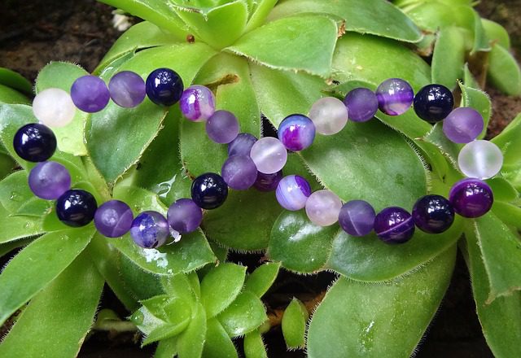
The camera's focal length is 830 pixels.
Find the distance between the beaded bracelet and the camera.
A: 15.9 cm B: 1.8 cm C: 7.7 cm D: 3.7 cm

A: 15.9 cm

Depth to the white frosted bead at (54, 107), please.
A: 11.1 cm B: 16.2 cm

B: 16.2 cm

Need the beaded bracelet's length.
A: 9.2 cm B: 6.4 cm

A: 9.2 cm

